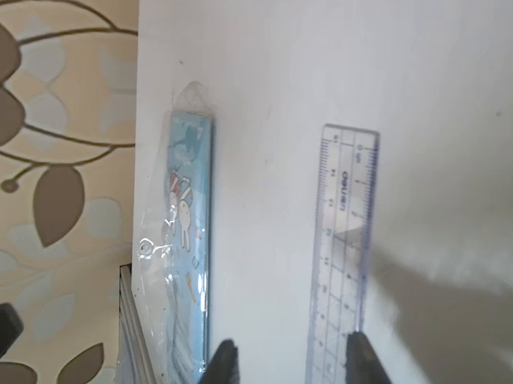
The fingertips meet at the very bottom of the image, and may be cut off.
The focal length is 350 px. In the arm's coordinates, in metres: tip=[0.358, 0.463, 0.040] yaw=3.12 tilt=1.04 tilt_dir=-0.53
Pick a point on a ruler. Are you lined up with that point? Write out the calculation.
Ruler: at (343, 260)
Going straight down, the gripper lands at: (366, 329)
Offset right in the image ≈ -0.010 m
Offset up in the image ≈ 0.018 m
Image right, in the arm's axes = (cos(yaw), sin(yaw)) = (cos(3.12), sin(3.12)) = (-1.000, 0.022)
Image up, in the arm's axes = (-sin(yaw), cos(yaw)) = (-0.022, -1.000)
Move = offset right × image right + offset up × image up = -0.010 × (-1.000, 0.022) + 0.018 × (-0.022, -1.000) = (0.010, -0.018) m
New position = tip + move = (0.358, 0.463) + (0.010, -0.018) = (0.368, 0.445) m
Distance to move = √(0.010² + (-0.018)²) = 0.021 m
Lined up (within 0.02 m)? 0.021 ≥ 0.02, so no
